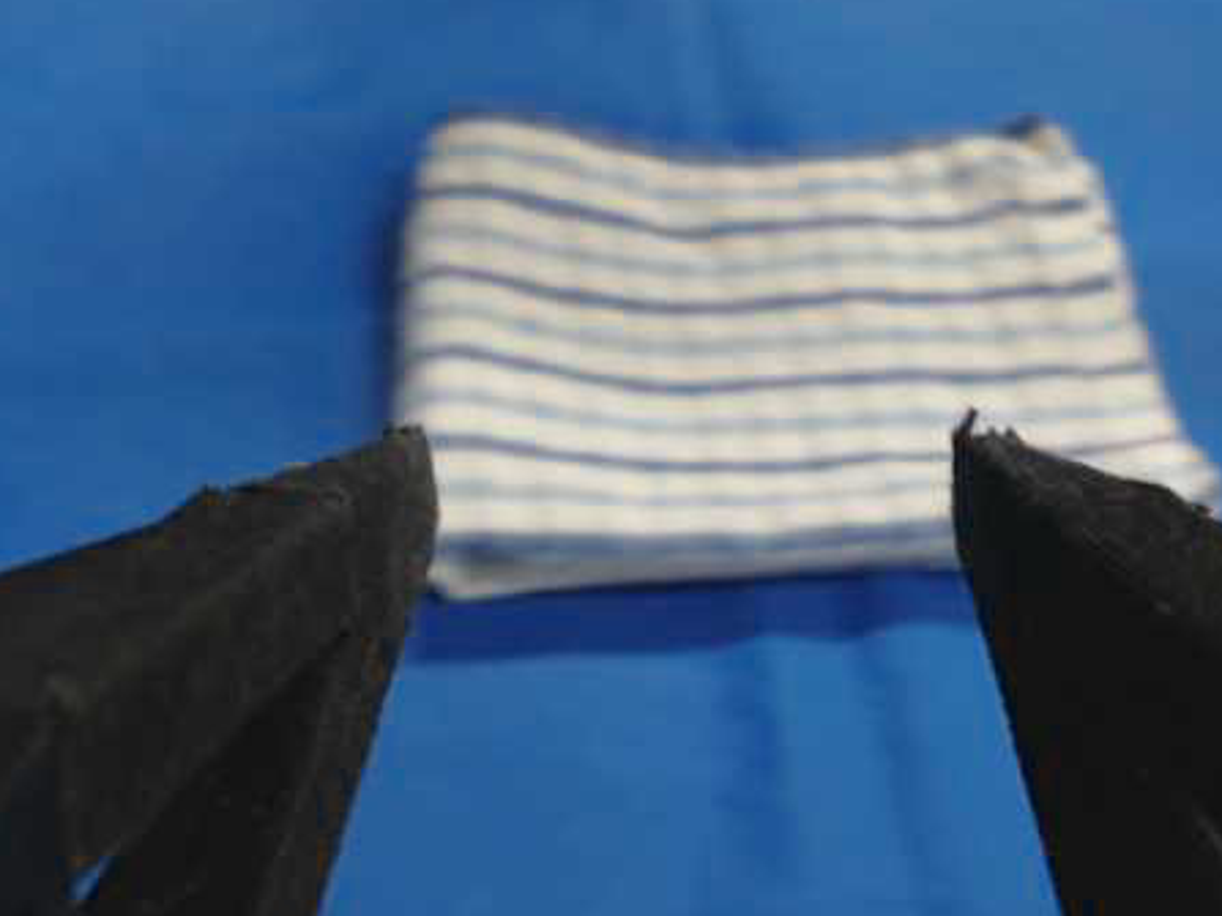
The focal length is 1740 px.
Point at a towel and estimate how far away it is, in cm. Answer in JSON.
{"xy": [780, 343], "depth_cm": 42.2}
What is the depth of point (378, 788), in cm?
34.2
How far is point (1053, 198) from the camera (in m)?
0.456
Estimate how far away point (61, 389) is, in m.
0.407
